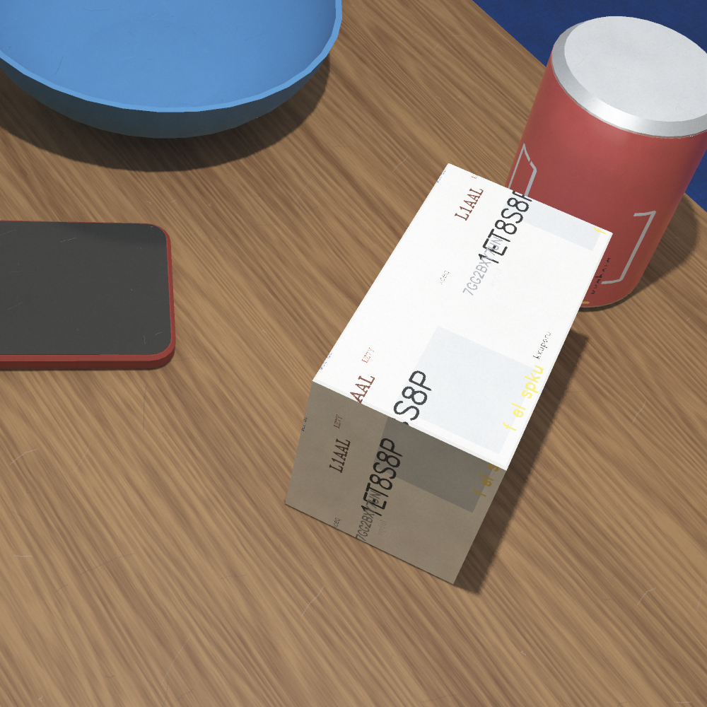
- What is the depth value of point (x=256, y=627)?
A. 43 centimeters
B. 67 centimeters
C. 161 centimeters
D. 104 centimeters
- A. 43 centimeters
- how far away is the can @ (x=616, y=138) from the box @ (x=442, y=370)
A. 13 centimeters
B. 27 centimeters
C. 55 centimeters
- A. 13 centimeters
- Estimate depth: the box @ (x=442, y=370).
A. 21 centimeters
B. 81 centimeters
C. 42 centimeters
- C. 42 centimeters
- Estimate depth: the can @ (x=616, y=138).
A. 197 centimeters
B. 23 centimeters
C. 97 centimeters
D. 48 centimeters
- D. 48 centimeters
